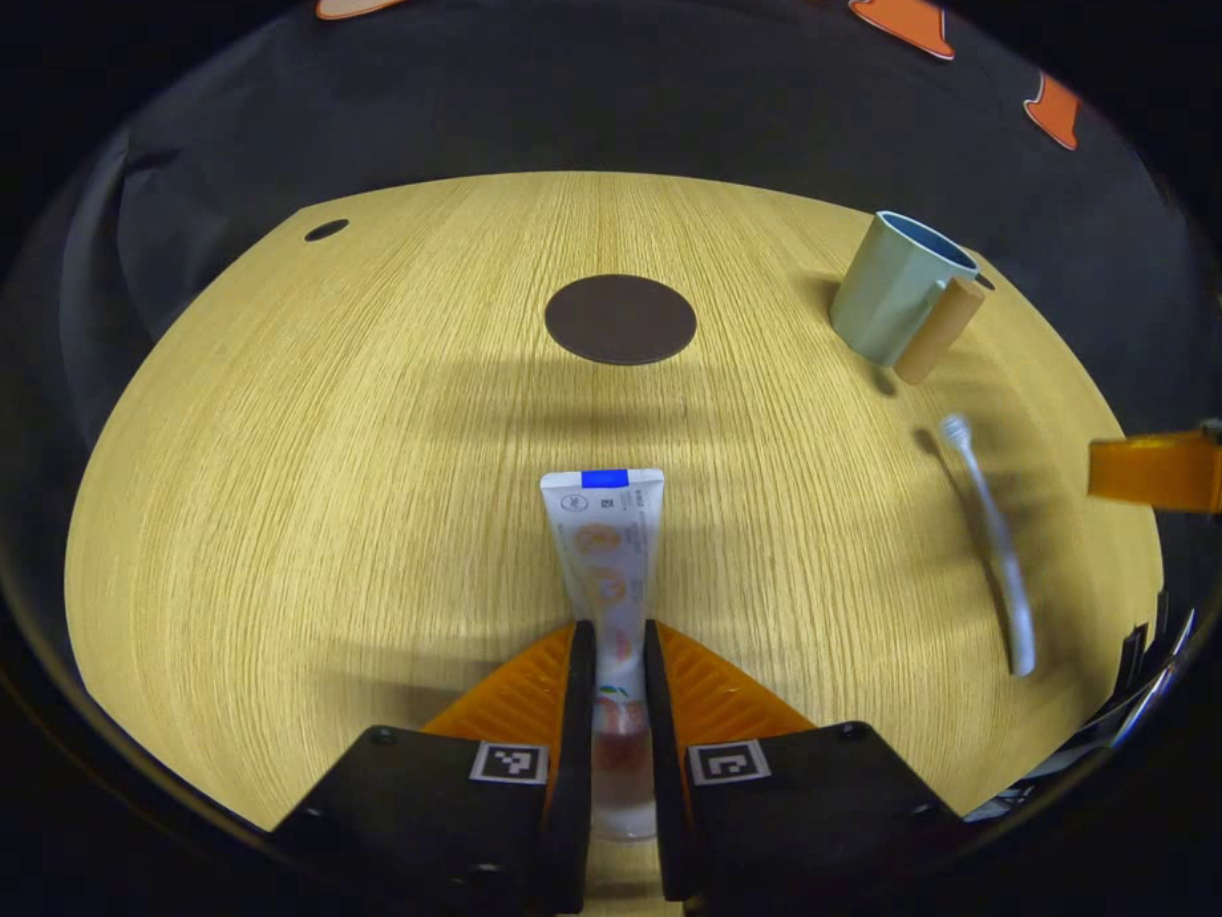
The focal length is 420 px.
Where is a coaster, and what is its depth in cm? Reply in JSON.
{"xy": [620, 319], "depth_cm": 25.7}
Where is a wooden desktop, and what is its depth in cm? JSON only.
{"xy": [298, 492], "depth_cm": 17.7}
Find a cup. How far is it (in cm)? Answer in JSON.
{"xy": [889, 286], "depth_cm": 21.1}
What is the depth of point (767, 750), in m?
0.061
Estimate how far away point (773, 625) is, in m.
0.158
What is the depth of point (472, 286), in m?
0.273
